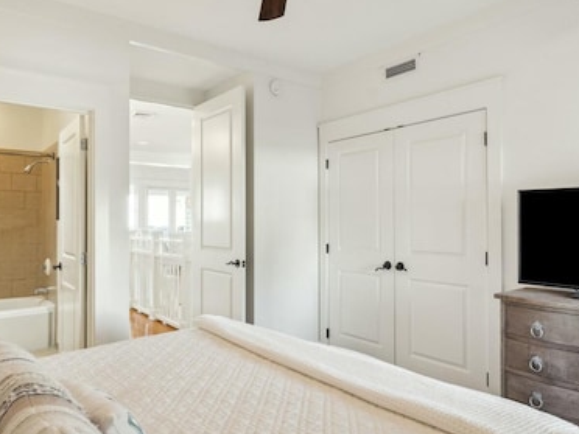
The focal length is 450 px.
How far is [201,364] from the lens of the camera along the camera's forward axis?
1.71 m

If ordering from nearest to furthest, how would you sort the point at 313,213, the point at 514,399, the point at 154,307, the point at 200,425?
the point at 200,425 → the point at 514,399 → the point at 313,213 → the point at 154,307

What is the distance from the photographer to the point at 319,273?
4091 mm

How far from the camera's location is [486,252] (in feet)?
9.67

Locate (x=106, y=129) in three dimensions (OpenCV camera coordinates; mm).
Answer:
(-1201, -568, 2954)

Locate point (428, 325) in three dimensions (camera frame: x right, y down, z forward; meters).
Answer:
(0.99, 0.78, 3.26)

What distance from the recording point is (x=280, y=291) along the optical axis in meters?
3.81

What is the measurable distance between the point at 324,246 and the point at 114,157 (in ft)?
6.31

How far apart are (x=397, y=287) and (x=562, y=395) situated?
1.43 meters

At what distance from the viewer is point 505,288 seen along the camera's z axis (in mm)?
2855

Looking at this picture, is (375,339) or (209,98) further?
(209,98)

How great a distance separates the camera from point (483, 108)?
9.77ft

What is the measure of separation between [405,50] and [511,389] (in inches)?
94.7

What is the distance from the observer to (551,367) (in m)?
2.18

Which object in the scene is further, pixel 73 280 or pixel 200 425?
pixel 73 280

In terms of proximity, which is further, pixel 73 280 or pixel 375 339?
pixel 375 339

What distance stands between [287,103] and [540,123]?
78.0 inches

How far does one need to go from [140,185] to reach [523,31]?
7.12 meters

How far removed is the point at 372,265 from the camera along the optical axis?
3636 millimetres

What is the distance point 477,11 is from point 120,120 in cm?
243

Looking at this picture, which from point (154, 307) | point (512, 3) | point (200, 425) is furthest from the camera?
point (154, 307)

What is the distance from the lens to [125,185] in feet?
9.97

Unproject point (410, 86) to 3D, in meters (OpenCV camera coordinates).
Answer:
(0.89, -0.97, 3.43)
